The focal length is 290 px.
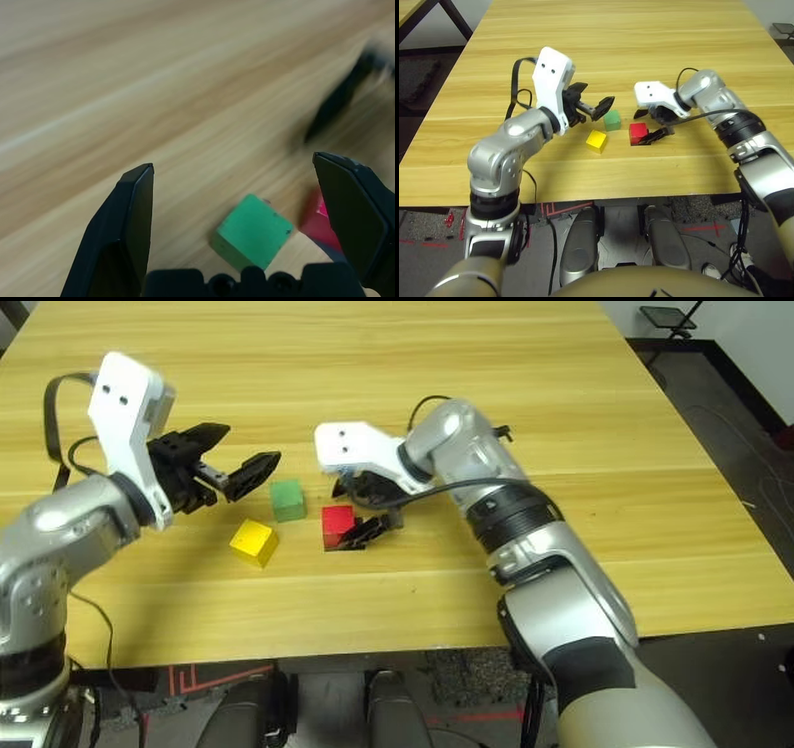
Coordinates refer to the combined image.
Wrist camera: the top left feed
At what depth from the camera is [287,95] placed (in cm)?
32.6

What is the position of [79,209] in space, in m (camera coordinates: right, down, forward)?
(-0.095, 0.049, 0.230)

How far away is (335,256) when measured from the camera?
223 millimetres

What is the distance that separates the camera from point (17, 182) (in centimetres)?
23.8

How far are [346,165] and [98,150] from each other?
21.8 cm

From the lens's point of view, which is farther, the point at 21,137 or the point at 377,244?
the point at 21,137

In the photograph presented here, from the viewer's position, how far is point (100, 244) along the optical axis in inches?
2.92

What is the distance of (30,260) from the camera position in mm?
206

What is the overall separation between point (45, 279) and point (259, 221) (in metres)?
0.156

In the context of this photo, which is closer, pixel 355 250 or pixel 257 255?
pixel 355 250

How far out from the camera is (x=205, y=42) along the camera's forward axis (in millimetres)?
365

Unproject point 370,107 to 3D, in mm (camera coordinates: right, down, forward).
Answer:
(196, -46, 323)

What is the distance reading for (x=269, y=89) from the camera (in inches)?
12.97

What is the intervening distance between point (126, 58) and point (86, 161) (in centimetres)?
14.0

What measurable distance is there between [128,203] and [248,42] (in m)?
0.333

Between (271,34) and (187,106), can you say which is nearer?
(187,106)

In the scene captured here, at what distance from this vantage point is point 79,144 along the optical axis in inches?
10.43
